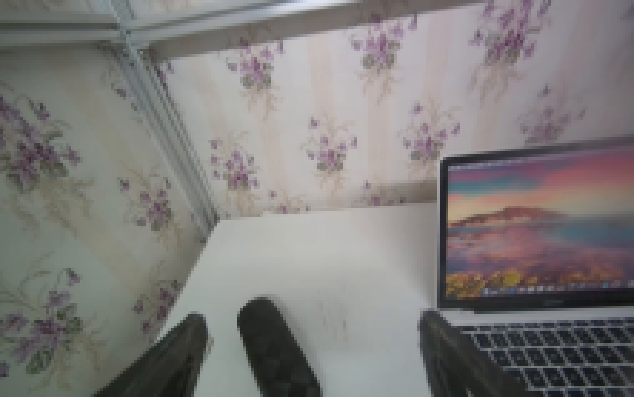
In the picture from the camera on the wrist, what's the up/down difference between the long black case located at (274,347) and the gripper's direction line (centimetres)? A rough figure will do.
down by 20
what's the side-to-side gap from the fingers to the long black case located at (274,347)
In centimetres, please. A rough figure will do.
left by 5
